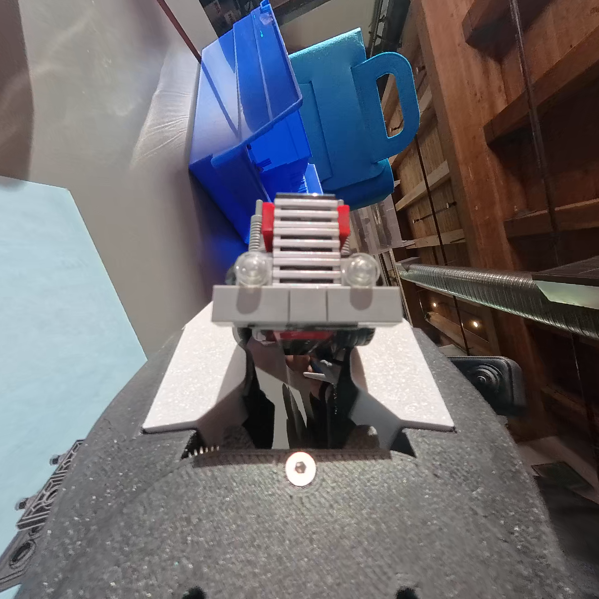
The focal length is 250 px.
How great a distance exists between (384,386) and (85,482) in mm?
72

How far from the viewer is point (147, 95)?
0.176 meters

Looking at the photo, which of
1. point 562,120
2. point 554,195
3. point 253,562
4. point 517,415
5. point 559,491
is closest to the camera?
point 253,562

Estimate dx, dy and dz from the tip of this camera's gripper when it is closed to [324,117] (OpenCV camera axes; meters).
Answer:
(0.051, -0.357, 0.362)

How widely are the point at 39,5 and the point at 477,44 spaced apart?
4.823 m

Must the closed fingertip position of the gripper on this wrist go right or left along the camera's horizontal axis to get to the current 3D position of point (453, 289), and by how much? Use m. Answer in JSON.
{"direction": "right", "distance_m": 2.383}

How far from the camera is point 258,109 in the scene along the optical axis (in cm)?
19.6

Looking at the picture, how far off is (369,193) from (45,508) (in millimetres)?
614

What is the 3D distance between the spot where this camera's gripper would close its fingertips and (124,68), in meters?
0.171

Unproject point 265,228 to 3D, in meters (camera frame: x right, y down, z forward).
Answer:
(-0.010, -0.021, 0.074)

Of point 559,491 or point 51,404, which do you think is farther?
point 559,491

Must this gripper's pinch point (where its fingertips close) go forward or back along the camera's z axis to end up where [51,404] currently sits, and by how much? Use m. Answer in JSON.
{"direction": "back", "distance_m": 0.078}

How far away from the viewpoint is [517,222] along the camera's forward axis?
314.0 cm

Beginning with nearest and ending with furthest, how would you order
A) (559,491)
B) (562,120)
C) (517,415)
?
1. (517,415)
2. (559,491)
3. (562,120)

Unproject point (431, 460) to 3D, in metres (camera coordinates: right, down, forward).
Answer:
(0.029, 0.035, 0.055)

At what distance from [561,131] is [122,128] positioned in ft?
13.229

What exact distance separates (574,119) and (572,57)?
0.660 meters

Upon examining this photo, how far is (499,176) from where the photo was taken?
331.7 centimetres

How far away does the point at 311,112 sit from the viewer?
517 mm

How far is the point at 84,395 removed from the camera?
0.275ft

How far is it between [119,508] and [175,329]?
0.098 metres

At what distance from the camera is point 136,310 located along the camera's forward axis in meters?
0.115

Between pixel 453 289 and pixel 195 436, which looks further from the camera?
pixel 453 289

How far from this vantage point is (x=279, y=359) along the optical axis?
0.290 metres

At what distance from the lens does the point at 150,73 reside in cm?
18.9

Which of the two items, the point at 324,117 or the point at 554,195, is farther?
the point at 554,195

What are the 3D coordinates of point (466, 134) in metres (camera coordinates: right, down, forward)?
(2.172, -2.152, 3.273)
